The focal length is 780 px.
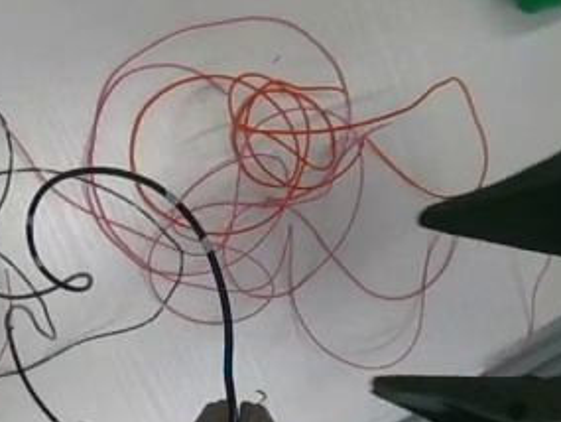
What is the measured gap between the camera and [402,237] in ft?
1.611

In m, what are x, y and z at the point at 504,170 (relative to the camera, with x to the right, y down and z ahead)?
(0.144, -0.025, 0.522)

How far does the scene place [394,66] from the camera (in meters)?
0.490

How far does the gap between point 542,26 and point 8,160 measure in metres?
0.357

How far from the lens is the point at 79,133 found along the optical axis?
0.413m

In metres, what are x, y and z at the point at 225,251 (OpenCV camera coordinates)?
(-0.035, 0.024, 0.444)

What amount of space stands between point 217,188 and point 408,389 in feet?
0.595

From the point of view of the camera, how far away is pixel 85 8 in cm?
41.6

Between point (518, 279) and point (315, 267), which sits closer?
point (315, 267)

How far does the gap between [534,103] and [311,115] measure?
0.164 meters

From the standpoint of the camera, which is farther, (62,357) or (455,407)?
(62,357)

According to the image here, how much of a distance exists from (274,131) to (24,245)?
0.157 metres

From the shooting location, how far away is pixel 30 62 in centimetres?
40.3

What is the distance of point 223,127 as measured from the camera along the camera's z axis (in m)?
0.445

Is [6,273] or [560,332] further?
[560,332]

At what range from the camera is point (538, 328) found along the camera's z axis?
1.769 ft

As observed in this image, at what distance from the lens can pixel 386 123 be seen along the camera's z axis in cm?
48.7

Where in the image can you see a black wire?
(227, 330)
